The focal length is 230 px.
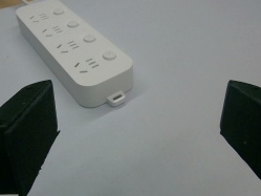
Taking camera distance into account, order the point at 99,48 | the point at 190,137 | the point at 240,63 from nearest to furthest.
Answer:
1. the point at 190,137
2. the point at 99,48
3. the point at 240,63

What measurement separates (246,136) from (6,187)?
90 mm

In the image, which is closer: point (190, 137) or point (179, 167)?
point (179, 167)

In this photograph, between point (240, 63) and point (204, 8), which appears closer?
point (240, 63)

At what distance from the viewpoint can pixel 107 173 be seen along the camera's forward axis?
0.18m

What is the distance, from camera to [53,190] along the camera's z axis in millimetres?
173

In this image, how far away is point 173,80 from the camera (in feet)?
0.89

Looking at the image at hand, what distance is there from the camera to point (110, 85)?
0.23 metres

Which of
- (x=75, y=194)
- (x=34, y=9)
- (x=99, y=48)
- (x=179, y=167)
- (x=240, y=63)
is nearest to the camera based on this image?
(x=75, y=194)

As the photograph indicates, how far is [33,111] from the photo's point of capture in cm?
8.1

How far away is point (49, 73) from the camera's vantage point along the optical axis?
10.76 inches

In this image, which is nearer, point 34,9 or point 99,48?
point 99,48

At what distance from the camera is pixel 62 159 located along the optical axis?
0.19 meters

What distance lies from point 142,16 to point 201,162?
0.28 meters

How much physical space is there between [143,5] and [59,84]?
0.24 meters

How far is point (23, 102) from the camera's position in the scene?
0.272 feet

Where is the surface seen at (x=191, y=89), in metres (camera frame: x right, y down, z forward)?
(0.069, -0.009, 0.262)

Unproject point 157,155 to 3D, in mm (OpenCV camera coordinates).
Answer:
(24, 51, 199)

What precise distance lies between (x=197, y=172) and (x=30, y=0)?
17.67 inches

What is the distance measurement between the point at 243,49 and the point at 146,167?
234mm

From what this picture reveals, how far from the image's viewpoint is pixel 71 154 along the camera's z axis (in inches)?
7.72

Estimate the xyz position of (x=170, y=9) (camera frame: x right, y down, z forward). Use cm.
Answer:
(7.0, -15.6, 40.7)

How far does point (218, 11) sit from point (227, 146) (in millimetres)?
289
